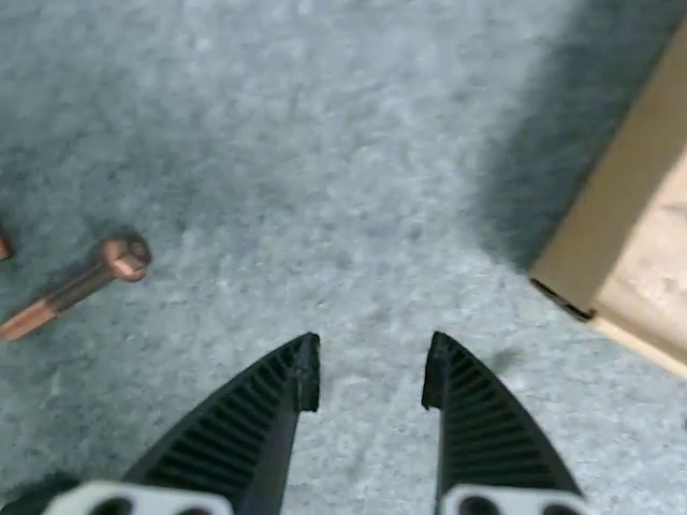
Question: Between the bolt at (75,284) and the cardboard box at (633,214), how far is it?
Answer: approx. 20.5 cm

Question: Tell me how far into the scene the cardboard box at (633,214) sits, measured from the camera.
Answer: approx. 14.5 cm

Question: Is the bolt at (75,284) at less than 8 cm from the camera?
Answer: no

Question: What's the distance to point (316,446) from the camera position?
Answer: approx. 21.5 cm

